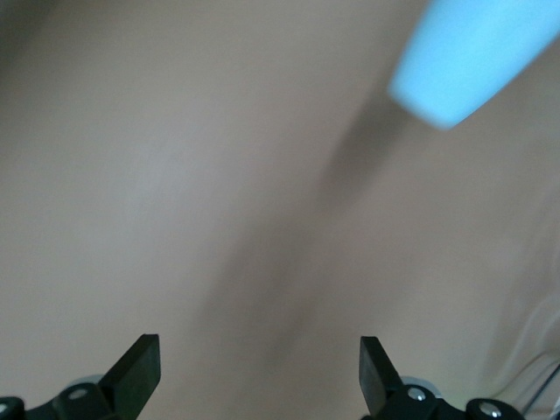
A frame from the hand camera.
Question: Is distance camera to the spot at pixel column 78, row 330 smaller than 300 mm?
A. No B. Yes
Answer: A

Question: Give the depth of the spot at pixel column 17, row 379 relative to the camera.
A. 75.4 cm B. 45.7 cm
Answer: B

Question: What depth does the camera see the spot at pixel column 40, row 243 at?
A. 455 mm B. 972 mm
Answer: A

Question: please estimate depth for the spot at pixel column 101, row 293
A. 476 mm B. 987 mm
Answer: A

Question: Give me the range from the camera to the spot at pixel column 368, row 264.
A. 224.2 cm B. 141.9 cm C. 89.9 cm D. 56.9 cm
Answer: D

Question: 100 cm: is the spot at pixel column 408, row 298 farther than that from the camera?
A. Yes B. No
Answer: B

